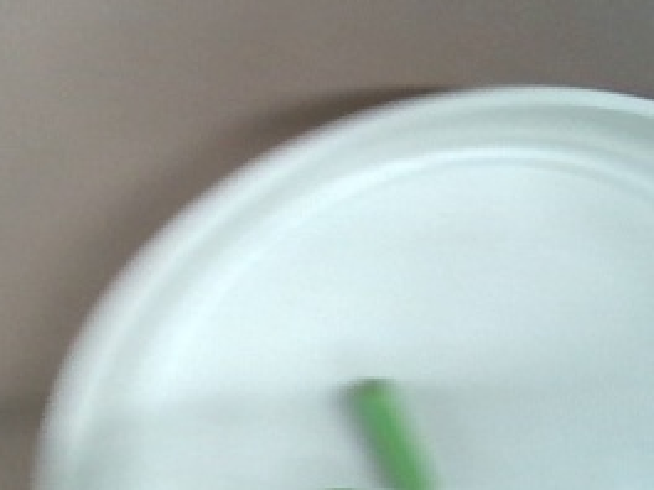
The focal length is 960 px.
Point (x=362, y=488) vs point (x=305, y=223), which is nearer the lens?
point (x=305, y=223)
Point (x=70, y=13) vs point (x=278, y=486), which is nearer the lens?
point (x=70, y=13)
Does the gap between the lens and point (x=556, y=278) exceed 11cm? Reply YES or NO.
YES
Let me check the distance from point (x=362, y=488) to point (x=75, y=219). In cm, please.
9.5
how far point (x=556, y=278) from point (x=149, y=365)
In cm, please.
9.3
